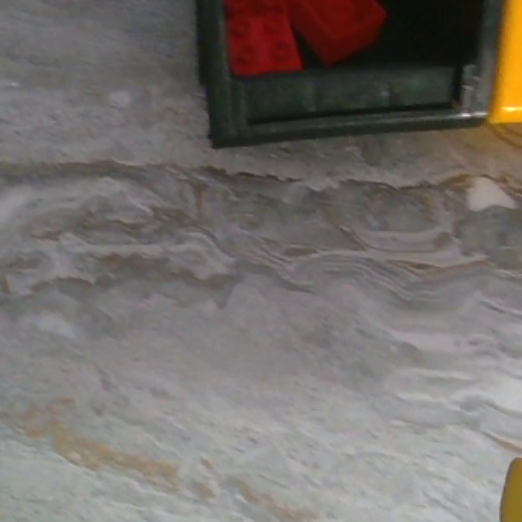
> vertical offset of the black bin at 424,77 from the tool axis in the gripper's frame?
up by 3.7 cm
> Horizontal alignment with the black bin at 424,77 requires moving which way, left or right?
right
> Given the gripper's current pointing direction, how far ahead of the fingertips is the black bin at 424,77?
19.0 cm
